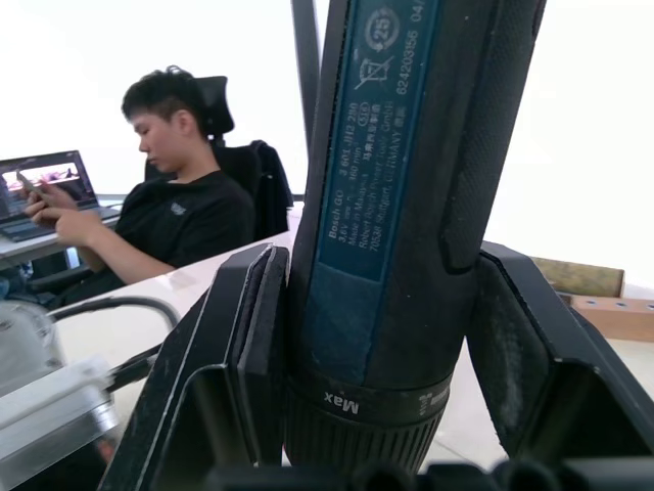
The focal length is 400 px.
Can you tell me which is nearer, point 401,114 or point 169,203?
point 401,114

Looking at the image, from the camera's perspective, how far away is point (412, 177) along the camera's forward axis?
6.2 centimetres

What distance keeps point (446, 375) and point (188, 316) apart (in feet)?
0.163

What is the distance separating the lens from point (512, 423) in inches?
2.57

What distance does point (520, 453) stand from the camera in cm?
6.3

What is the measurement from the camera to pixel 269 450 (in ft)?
0.212

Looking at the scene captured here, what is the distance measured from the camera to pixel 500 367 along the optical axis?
6.9 centimetres

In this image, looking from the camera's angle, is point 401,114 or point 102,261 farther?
point 102,261

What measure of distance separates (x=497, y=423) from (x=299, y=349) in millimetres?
38

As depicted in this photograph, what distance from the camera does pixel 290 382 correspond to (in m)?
0.080

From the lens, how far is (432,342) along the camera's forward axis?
7.2 cm

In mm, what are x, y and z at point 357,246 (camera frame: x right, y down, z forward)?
(5, 1, 67)

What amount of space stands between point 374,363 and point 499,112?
0.047 m

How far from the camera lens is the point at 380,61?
60mm

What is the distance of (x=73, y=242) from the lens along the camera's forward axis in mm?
875

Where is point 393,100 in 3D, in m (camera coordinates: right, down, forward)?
(0.010, -0.021, 0.060)

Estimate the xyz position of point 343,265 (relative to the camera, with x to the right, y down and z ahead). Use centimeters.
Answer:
(0.3, 0.4, 6.9)

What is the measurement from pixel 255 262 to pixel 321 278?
0.56 inches

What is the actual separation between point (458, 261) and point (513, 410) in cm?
2.6

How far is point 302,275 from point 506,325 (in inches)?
1.43

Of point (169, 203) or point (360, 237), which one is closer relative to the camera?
point (360, 237)
